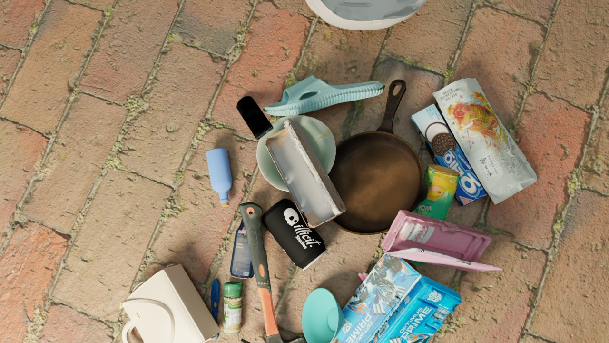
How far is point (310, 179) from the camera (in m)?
0.849
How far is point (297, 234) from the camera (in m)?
0.905
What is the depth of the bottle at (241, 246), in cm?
96.4
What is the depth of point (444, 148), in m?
0.920
